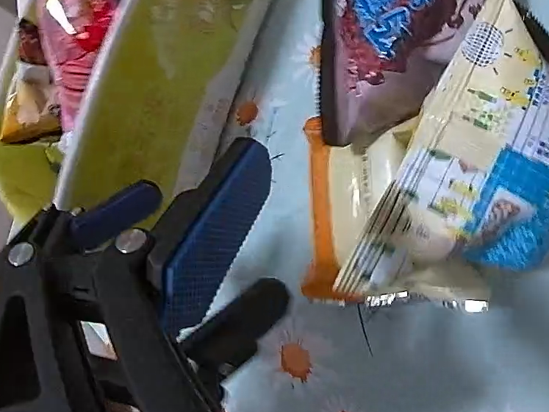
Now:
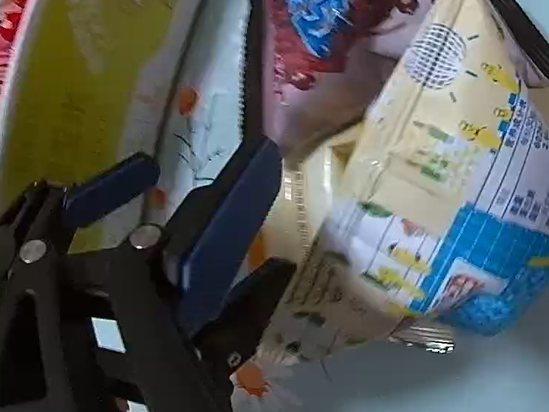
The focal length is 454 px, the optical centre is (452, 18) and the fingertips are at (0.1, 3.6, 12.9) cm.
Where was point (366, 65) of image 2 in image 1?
[421, 69]
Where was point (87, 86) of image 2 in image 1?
[165, 94]
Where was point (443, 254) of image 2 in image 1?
[489, 184]
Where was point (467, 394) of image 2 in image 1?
[499, 358]
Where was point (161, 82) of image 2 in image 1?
[224, 95]
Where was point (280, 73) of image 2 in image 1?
[354, 73]
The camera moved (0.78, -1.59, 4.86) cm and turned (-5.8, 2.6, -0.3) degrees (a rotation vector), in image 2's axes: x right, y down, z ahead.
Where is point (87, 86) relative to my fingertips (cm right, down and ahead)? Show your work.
Same point in image 1: (165, 94)
Lens distortion: too large to triangulate
Depth ≈ 18.9 cm
Right of the camera ≈ -20.3 cm
Down from the camera ≈ 3.8 cm
From the fingertips = (right, down, depth) − fingertips = (-20.3, 3.8, 18.9) − (0.1, 3.6, 12.9) = (-20.4, 0.2, 6.0) cm
Between the fingers? no
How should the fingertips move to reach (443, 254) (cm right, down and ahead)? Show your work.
Same point in image 1: (489, 184)
Lens distortion: too large to triangulate
Depth ≈ 9.6 cm
Right of the camera ≈ -0.2 cm
Down from the camera ≈ 5.6 cm
From the fingertips = (right, down, depth) − fingertips = (-0.2, 5.6, 9.6) − (0.1, 3.6, 12.9) = (-0.3, 2.0, -3.3) cm
Between the fingers? maybe
